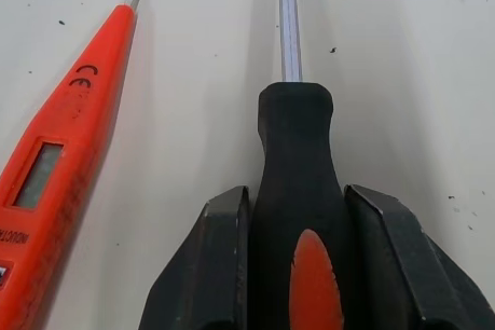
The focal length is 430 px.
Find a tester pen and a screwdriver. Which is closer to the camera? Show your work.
Tester pen: at (19, 201), depth: about 8.9 cm
Screwdriver: at (290, 26), depth: about 12.1 cm
Comparison: 8.9 < 12.1
Answer: tester pen
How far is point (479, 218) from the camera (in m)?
0.10
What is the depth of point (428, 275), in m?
0.07
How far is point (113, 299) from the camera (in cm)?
9.0
